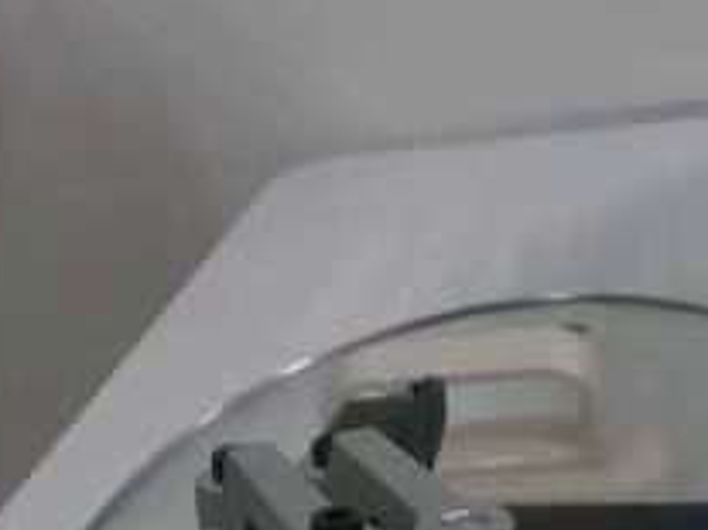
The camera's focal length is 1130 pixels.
How far away from the viewer does the surface at x=39, y=360 sit in centimeters? Tell me briefly.
Answer:
The camera is separated from the surface at x=39, y=360 by 85.5 centimeters.
How far away from the viewer does the surface at x=306, y=70 sit in centimeters? Tell me briefly.
Answer:
The camera is separated from the surface at x=306, y=70 by 70.8 centimeters.
How far away from the viewer does the surface at x=538, y=408 sit in centimeters? Tell me briefly.
Answer:
The camera is separated from the surface at x=538, y=408 by 34.8 centimeters.
How far away from the viewer does the surface at x=265, y=388 sit in centimeters? Tell me briefly.
Answer:
The camera is separated from the surface at x=265, y=388 by 48.9 centimeters.
How far away from the viewer does the surface at x=613, y=104 sit in centimeters? Tell me briefly.
Answer:
The camera is separated from the surface at x=613, y=104 by 67.0 centimeters.
How far away from the viewer does the surface at x=333, y=83 sit in centimeters? Tell me briefly.
Answer:
The camera is separated from the surface at x=333, y=83 by 70.7 centimeters.
distance from camera to the surface at x=696, y=162 in centimeters? Tell me briefly.
Answer:
The distance from the camera to the surface at x=696, y=162 is 59.2 centimeters.
Give the 3D distance separating the surface at x=538, y=408 and the surface at x=696, y=162. Give it in centimeters. Tell me briefly.
Answer:
The straight-line distance between the surface at x=538, y=408 and the surface at x=696, y=162 is 29.3 centimeters.
